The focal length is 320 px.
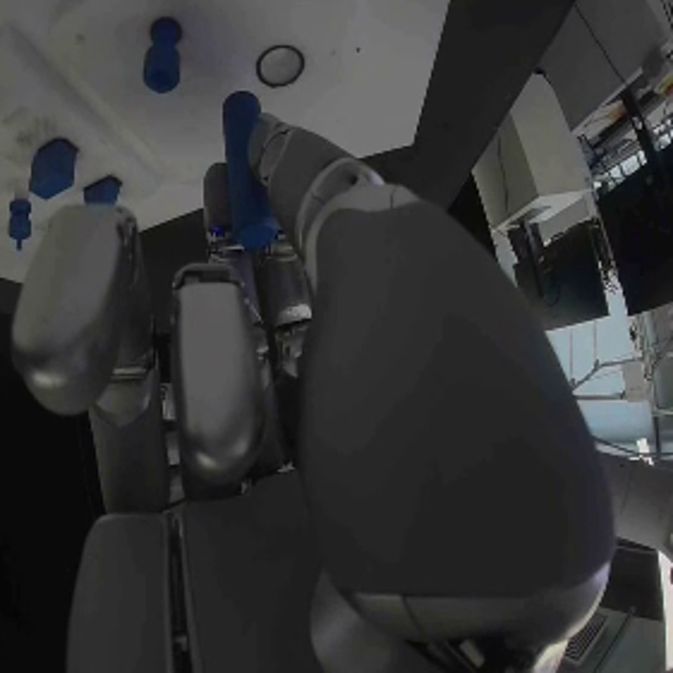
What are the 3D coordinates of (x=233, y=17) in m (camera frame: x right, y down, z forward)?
(-0.040, -0.093, 0.091)

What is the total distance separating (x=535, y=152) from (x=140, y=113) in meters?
1.54

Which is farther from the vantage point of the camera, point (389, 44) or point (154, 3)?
point (389, 44)

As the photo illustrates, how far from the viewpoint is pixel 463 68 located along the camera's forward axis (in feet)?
0.51

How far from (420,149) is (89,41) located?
229mm

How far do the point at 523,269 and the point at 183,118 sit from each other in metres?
1.79

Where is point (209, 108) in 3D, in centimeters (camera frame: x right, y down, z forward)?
(-6.3, -8.6, 13.2)

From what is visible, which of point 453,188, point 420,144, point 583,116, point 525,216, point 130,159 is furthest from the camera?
point 525,216

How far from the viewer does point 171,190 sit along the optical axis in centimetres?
18.7

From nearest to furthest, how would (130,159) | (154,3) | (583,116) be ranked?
(154,3) → (130,159) → (583,116)

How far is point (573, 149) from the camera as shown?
118.7cm

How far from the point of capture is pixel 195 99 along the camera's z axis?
0.402 feet

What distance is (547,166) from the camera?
1.17 meters

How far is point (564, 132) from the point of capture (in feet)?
3.87

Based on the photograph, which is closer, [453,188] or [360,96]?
[360,96]

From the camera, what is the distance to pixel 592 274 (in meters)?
1.14

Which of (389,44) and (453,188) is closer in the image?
(389,44)

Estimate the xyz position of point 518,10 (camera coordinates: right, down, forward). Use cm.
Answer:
(9.8, -13.5, 11.6)

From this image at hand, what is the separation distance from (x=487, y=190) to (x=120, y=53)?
1.53 metres

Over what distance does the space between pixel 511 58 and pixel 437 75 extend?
0.05 meters

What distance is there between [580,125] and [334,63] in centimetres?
103.1

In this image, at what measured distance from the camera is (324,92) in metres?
0.15

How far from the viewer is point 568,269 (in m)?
1.27
